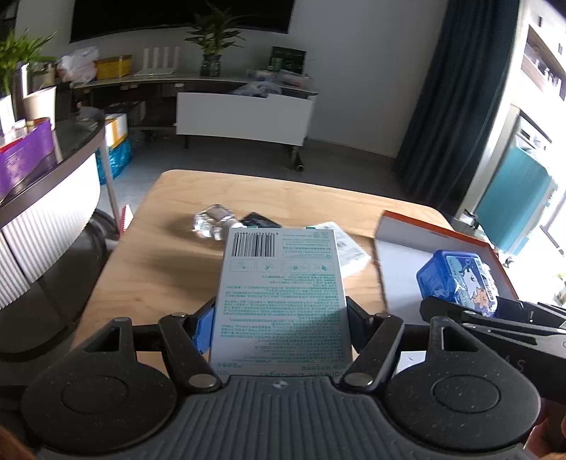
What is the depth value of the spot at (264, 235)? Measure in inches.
Around 6.2 in.

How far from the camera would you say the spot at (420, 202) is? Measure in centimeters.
Around 132.2 cm.

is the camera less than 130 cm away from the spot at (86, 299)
Yes.

